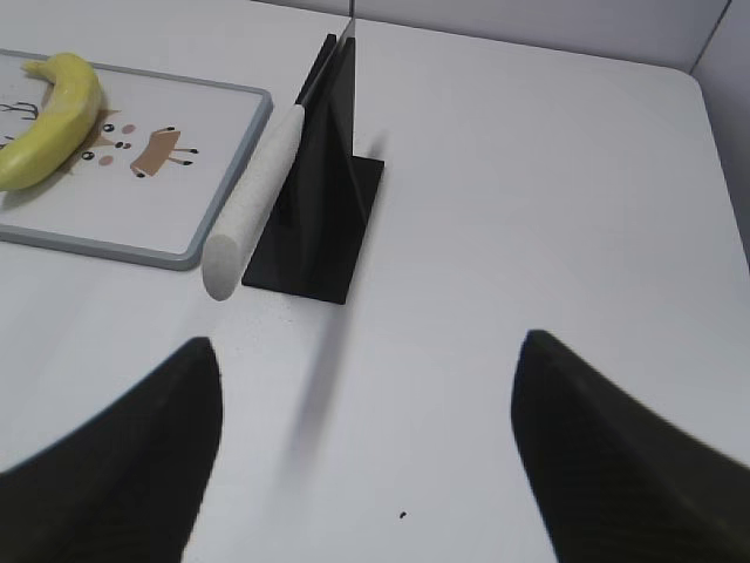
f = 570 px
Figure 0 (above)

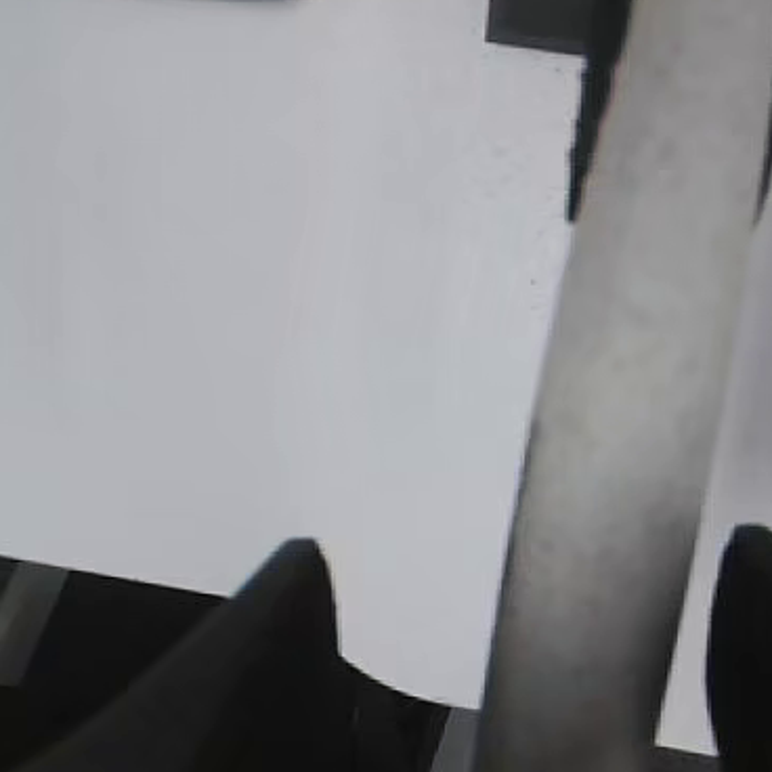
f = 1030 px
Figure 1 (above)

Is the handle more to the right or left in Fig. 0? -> Left.
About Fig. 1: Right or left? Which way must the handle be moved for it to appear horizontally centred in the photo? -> Left.
